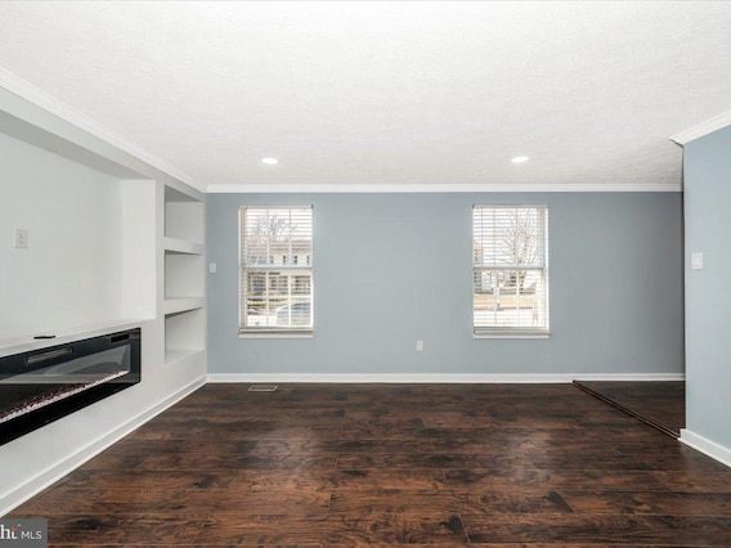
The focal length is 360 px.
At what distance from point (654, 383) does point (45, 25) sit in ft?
20.0

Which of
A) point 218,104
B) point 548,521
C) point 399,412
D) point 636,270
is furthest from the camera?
point 636,270

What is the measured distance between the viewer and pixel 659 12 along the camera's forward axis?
1.51 meters

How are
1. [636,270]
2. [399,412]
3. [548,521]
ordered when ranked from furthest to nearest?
[636,270] > [399,412] > [548,521]

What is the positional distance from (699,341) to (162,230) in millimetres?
4770

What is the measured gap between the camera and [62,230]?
2.86 m

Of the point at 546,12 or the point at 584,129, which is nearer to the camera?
the point at 546,12

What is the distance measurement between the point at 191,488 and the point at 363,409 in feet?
5.53

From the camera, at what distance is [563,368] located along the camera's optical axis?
14.5ft

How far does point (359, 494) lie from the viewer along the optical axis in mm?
2190

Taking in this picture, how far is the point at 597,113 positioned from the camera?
2.47 metres

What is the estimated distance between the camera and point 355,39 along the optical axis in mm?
1681

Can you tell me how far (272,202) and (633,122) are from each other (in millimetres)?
3686

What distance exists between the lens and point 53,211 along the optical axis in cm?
278

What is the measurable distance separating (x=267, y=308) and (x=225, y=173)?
5.57 feet

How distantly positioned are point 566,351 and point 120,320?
4.91 meters

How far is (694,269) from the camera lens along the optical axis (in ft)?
9.06

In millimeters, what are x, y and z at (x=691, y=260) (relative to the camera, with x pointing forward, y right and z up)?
(2782, 2563, 106)

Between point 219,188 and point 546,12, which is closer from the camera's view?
point 546,12

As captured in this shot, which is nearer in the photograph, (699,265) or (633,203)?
(699,265)

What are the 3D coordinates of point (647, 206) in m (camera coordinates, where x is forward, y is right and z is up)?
(4.45, 3.55, 0.85)

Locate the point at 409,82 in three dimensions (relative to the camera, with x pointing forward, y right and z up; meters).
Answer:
(2.05, 0.26, 1.10)

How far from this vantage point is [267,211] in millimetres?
4597
